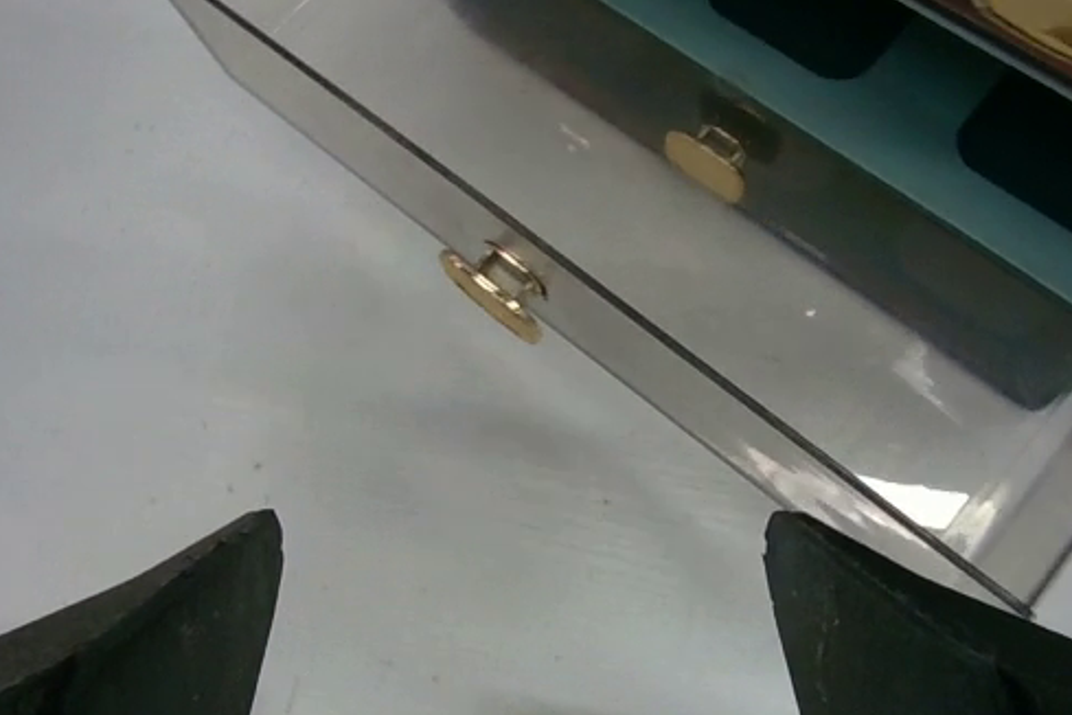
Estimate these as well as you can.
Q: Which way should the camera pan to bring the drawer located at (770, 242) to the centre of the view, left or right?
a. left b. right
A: b
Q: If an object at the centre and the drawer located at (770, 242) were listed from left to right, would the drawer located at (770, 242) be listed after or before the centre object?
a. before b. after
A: b
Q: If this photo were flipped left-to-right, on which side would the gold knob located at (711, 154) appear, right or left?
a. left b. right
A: a
